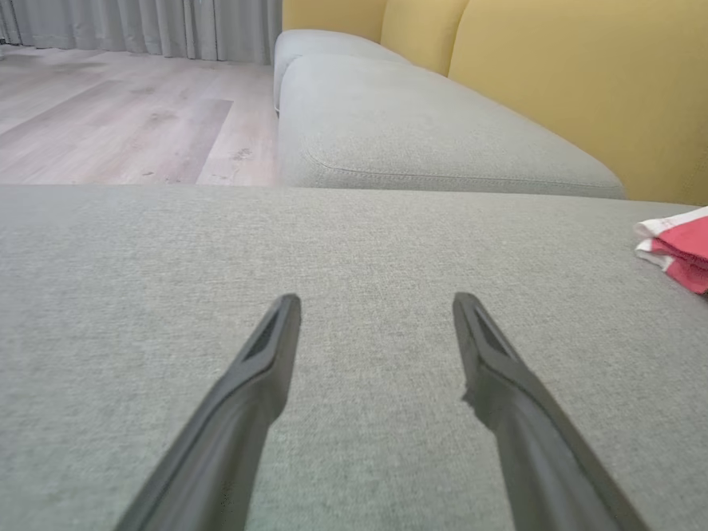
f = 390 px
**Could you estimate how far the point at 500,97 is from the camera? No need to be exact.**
1105 millimetres.

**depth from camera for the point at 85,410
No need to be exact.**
142 millimetres.

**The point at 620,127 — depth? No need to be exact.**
691 millimetres.

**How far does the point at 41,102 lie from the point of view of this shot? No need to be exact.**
1783 millimetres.

